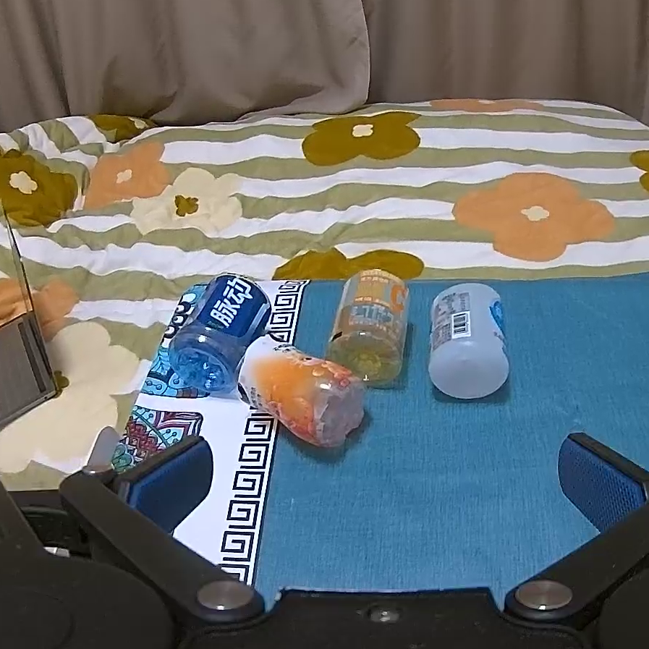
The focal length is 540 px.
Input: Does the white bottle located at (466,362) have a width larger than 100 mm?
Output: Nope.
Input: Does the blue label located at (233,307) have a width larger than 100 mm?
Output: Nope.
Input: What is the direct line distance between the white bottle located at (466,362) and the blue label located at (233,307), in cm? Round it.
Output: 19 cm.
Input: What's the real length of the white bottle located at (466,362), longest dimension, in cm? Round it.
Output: 9 cm.
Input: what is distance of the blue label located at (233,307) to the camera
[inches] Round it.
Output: 17 in.
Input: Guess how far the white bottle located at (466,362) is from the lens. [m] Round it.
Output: 0.38 m.
